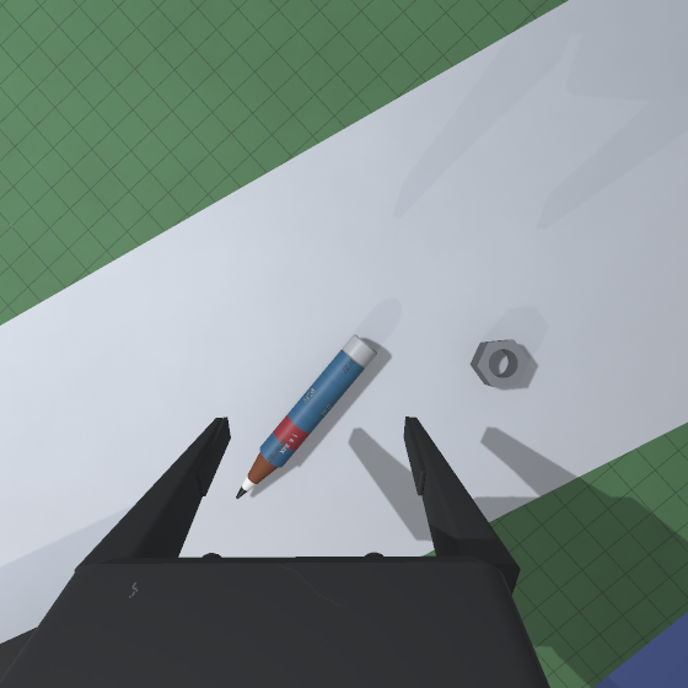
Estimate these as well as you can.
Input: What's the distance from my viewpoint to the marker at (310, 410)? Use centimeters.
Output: I'd say 20.2 centimeters.
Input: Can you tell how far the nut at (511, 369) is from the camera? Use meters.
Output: That's 0.207 meters.
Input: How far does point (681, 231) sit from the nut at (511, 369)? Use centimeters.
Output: Straight line: 13.0 centimeters.
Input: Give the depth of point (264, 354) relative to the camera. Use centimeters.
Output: That's 22.1 centimeters.
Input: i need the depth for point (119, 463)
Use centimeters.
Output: I'd say 22.6 centimeters.
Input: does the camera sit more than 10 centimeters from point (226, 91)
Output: Yes
